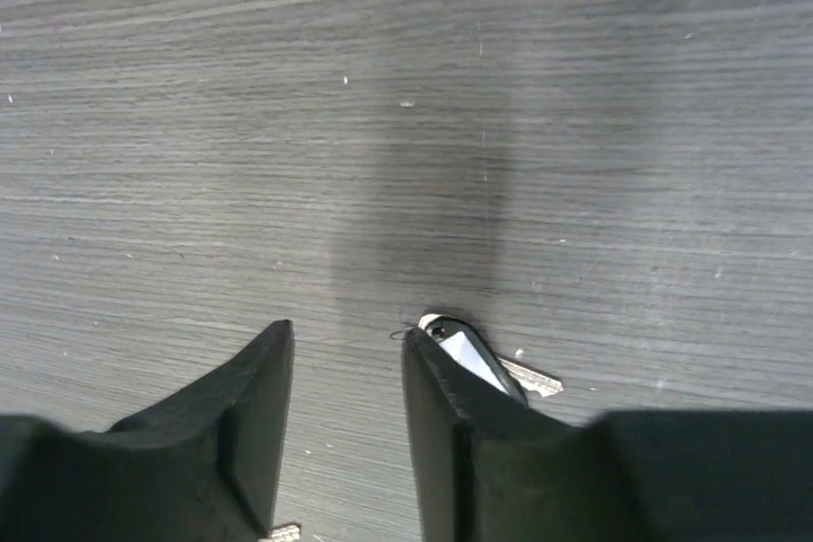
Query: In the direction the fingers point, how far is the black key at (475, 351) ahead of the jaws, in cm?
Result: 0.6 centimetres.
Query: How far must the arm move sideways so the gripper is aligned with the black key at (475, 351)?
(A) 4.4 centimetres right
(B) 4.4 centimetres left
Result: (A)
